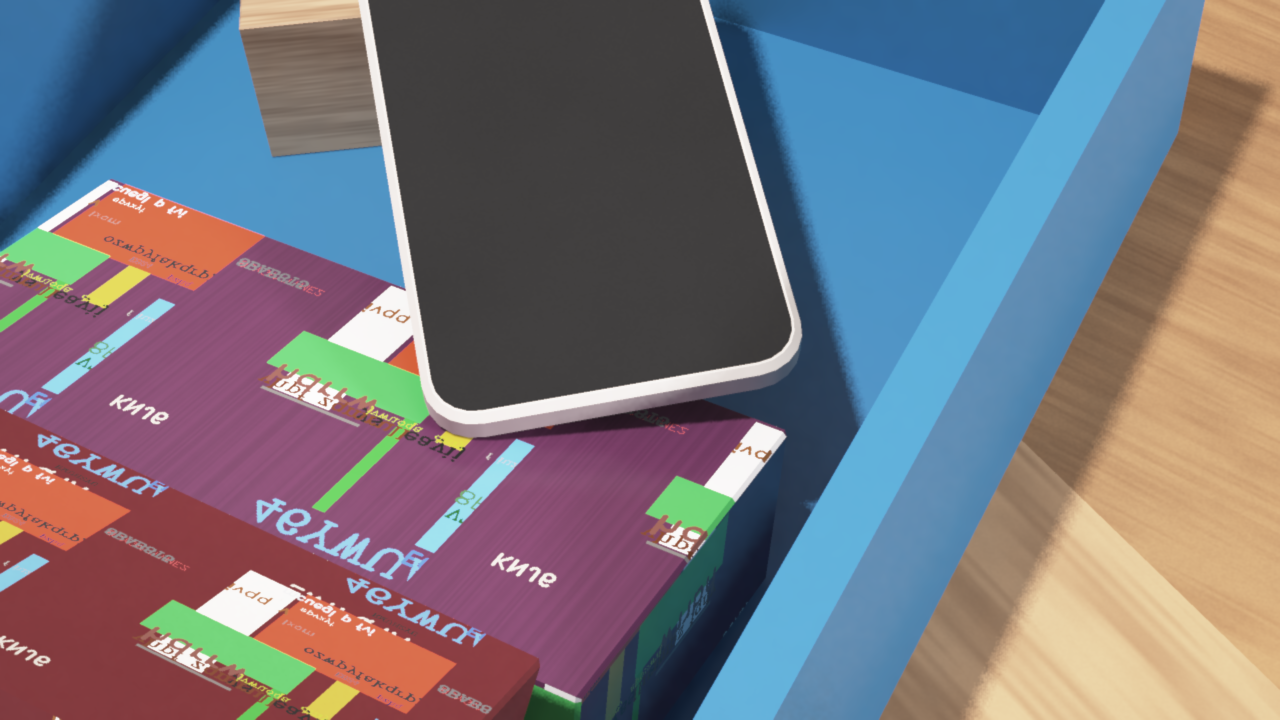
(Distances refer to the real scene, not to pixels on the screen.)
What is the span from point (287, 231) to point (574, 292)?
0.400ft

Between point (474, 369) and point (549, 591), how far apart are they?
0.053 meters

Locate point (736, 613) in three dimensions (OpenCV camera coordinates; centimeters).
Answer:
(1.9, 5.1, 41.4)

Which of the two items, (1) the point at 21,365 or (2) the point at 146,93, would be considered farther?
(2) the point at 146,93

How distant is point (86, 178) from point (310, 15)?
0.077m

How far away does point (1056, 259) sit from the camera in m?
0.415

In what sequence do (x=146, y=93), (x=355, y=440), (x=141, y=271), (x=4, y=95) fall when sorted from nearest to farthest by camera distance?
(x=355, y=440) < (x=141, y=271) < (x=4, y=95) < (x=146, y=93)

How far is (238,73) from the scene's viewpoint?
1.764ft

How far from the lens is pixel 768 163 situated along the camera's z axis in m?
0.506

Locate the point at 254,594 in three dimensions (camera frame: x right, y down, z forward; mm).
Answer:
(-60, 36, 318)

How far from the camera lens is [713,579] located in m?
0.390

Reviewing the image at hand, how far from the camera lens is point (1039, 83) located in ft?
1.656

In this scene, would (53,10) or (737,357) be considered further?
(53,10)

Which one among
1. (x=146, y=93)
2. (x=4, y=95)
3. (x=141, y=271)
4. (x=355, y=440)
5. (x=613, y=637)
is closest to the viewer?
(x=613, y=637)

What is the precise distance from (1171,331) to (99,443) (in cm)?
23.9

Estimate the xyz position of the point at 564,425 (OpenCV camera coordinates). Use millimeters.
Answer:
(-15, 13, 400)

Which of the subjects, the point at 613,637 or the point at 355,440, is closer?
the point at 613,637

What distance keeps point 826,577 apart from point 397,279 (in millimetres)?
180

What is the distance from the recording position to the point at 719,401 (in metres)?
0.458

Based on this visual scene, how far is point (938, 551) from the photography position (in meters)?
0.404

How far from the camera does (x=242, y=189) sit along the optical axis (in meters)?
0.509

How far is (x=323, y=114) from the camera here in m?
0.507

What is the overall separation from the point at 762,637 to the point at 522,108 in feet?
0.471
